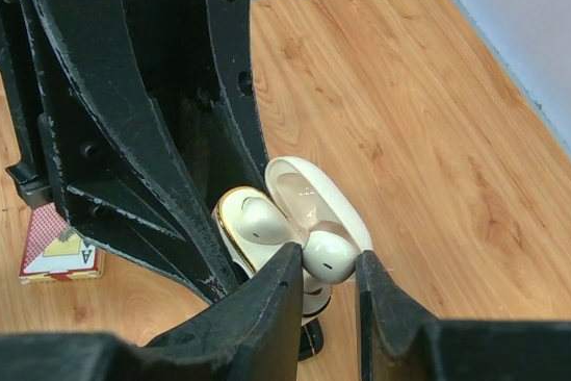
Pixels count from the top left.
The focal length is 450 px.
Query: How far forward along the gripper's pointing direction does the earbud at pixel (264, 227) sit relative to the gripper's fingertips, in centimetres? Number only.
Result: 0.7
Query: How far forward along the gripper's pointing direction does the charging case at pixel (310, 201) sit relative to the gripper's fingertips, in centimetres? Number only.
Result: 1.8
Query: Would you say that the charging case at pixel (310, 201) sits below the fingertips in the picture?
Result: no
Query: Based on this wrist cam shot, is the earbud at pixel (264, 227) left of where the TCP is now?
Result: yes
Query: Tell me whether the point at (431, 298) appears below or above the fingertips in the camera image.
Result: below
